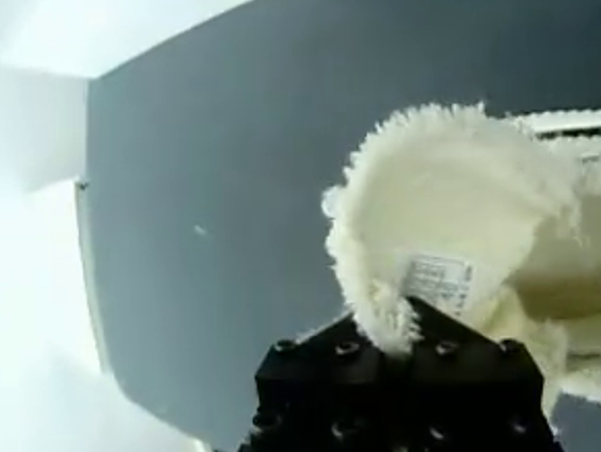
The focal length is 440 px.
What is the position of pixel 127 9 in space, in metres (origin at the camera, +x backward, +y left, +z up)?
(-0.296, 0.144, 0.159)

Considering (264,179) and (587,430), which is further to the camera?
(264,179)

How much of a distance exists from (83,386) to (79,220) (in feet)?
2.069

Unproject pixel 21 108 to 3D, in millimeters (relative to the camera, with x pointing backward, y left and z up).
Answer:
(-1082, 850, 290)

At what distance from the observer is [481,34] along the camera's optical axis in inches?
7.53

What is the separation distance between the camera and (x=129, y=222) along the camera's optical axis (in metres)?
0.435

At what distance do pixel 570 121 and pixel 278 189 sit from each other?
184 mm

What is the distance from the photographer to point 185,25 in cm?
34.2

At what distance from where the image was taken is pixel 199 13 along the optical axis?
317 mm

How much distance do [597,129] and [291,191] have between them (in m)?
0.185

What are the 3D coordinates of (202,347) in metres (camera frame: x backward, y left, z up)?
(-0.368, 0.088, -0.106)

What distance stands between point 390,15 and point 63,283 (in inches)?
43.88

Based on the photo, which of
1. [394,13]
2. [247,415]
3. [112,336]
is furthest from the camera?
[112,336]

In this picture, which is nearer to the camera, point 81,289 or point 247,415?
point 247,415

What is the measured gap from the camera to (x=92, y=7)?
0.284m

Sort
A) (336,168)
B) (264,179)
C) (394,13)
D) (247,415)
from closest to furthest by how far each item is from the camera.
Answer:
(394,13)
(336,168)
(264,179)
(247,415)

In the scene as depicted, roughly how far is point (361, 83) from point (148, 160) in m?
0.243

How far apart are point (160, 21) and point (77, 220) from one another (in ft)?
2.438

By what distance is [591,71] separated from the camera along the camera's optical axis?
0.518ft

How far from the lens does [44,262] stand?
1.149 meters

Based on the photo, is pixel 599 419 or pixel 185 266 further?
pixel 185 266

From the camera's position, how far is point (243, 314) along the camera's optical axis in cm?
32.5

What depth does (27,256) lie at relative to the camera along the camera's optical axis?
111.5 centimetres
